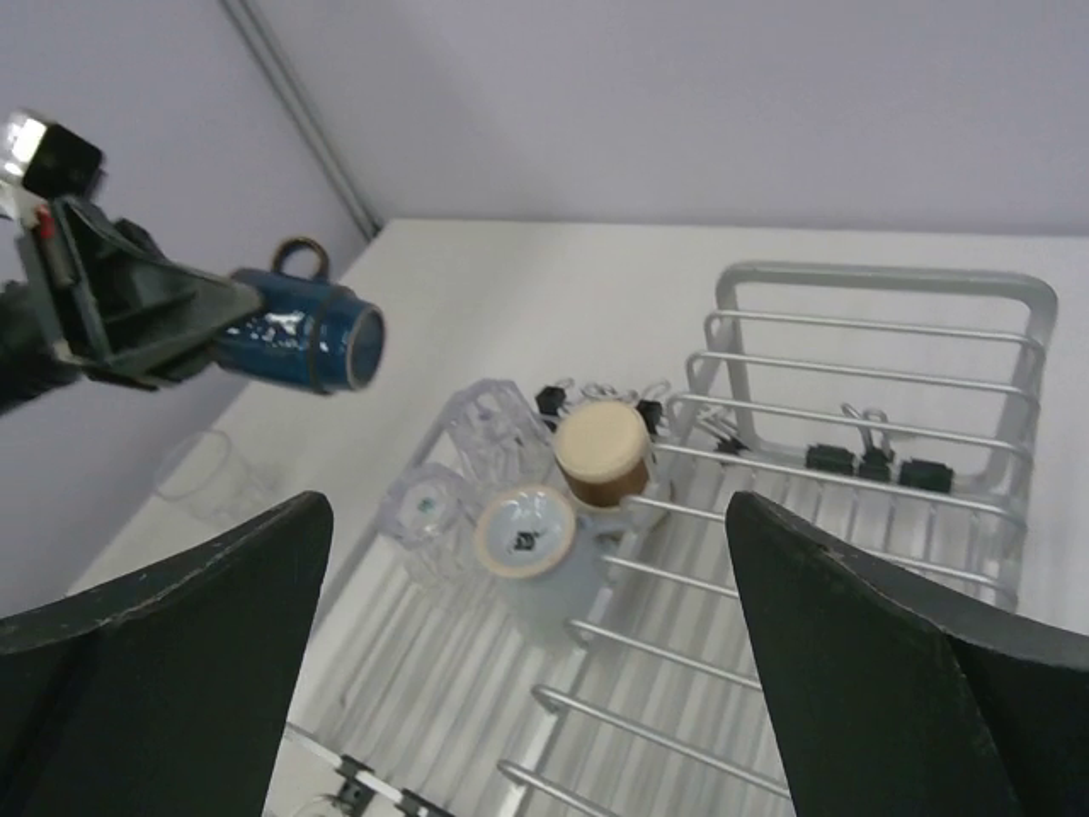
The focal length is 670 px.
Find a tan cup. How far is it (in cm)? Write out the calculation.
Location: (603, 443)
Endpoints: (582, 406), (626, 494)
Size in the image = sqrt((626 - 582)^2 + (494 - 406)^2) = 98 px
Real size ≈ 7.0 cm
Distance = focal length * real size / size in the image = 670 * 7.0 / 98 = 47.9 cm
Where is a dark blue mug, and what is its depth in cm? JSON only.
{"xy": [315, 339], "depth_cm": 35.3}
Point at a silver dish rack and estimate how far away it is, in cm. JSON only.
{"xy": [463, 722], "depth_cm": 48.9}
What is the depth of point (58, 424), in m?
0.74
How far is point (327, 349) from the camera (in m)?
0.35
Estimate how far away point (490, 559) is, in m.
0.41
